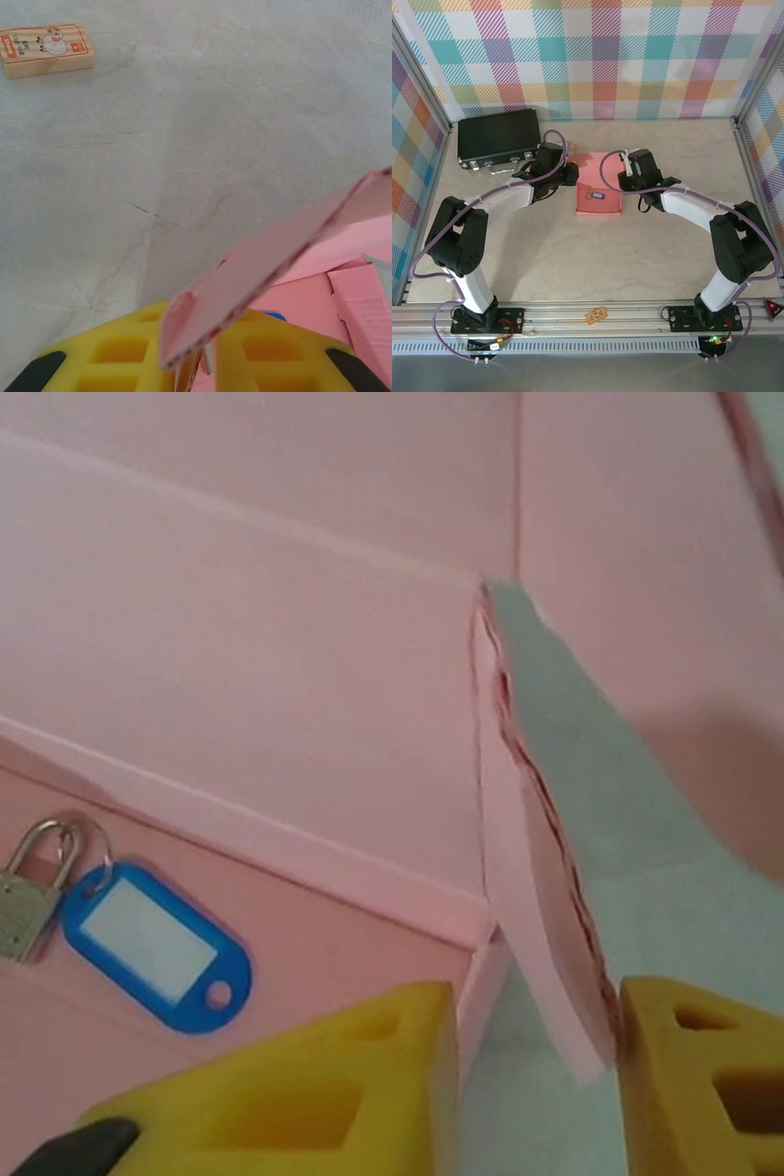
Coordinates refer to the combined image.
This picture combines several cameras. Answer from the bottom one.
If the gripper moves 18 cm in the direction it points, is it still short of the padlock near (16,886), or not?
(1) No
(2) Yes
1

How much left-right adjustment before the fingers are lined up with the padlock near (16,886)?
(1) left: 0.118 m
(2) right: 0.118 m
1

